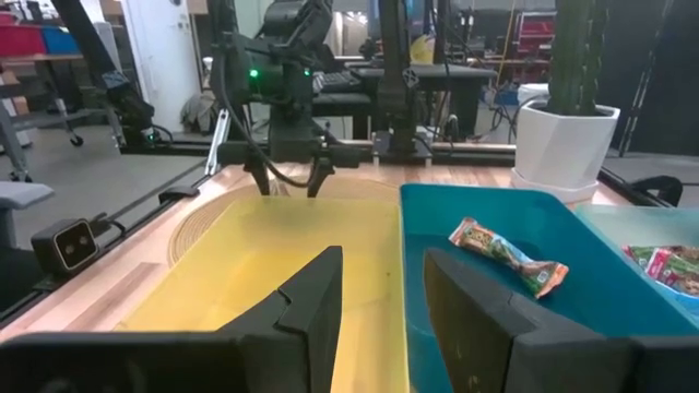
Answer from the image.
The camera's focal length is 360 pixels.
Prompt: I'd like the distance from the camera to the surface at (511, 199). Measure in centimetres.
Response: around 44.1 cm

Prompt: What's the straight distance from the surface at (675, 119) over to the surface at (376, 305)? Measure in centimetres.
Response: around 439.8 cm

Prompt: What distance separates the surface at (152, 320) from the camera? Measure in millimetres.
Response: around 266 mm

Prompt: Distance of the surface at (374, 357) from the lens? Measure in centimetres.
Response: around 29.2 cm

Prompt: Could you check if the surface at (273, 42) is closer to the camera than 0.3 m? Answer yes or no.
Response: no

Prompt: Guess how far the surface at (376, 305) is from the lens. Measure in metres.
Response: around 0.350 m

